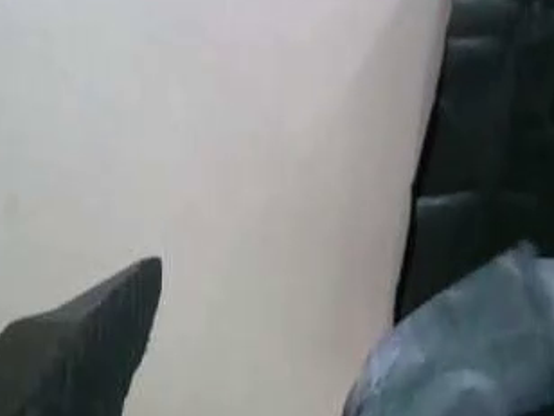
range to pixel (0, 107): 54.2 centimeters.
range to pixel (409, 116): 51.8 centimeters.
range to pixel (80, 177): 55.5 centimeters.
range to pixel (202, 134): 53.5 centimeters.
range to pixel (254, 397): 60.6 centimeters.
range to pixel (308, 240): 55.6 centimeters.
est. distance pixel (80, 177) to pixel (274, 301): 19.8 centimeters.
